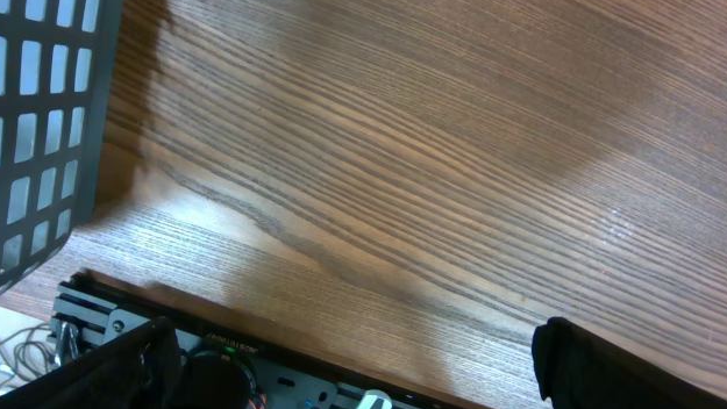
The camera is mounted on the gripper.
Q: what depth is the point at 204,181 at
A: around 30.6 cm
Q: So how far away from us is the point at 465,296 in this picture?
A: around 33.4 cm
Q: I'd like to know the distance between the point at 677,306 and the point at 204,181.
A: around 42.8 cm
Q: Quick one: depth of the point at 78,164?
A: around 25.6 cm
